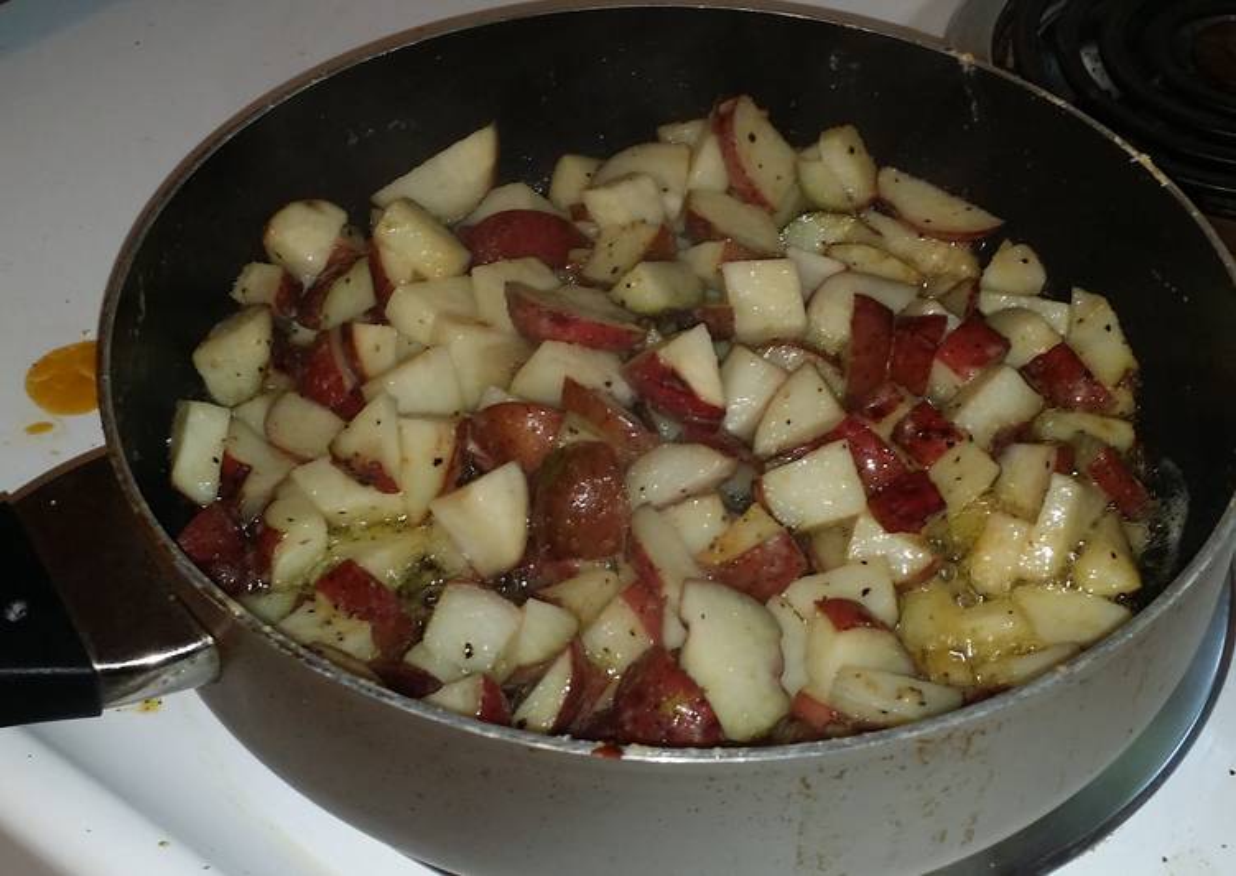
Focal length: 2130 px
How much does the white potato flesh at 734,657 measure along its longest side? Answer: 0.039m
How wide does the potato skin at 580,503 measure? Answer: 0.024m
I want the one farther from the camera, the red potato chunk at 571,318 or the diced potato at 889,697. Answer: the red potato chunk
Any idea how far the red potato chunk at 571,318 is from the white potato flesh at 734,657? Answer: 0.120m
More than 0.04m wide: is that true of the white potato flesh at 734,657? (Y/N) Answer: N
